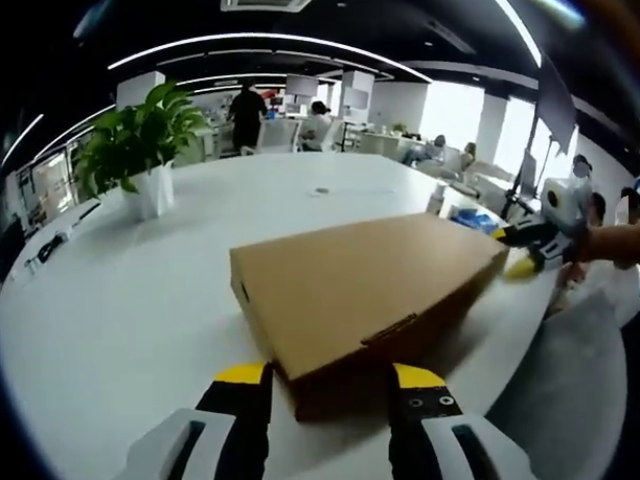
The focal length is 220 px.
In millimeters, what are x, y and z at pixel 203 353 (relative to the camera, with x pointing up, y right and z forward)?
(-122, -132, 197)

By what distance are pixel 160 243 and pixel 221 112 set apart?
20.366 ft

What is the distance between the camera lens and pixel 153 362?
17.1 centimetres

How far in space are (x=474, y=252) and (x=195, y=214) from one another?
53.3 centimetres

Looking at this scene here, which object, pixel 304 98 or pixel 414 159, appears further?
pixel 414 159

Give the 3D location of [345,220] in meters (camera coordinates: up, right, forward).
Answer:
(0.044, 0.056, 0.483)

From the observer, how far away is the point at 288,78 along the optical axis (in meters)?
2.467

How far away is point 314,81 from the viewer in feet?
9.061

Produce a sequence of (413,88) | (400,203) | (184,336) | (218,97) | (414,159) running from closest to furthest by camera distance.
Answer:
(184,336) → (400,203) → (414,159) → (413,88) → (218,97)

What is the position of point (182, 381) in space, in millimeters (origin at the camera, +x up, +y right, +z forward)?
(-141, -148, 164)

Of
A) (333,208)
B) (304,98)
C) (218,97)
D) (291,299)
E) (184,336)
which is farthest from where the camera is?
(218,97)

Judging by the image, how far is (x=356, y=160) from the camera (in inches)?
41.26

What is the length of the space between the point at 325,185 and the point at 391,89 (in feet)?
19.430

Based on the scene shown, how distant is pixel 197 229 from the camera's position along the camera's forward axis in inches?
16.08

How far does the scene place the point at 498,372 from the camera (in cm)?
18.1

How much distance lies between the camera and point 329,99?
18.584 ft

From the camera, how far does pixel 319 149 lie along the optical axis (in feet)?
8.538

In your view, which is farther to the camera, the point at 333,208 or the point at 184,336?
the point at 333,208

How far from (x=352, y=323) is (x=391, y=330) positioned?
0.069 ft

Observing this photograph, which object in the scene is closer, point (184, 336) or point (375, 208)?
point (184, 336)

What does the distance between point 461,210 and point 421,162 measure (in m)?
3.275

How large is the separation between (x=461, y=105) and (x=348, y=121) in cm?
261.0

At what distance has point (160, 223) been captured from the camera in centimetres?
42.6
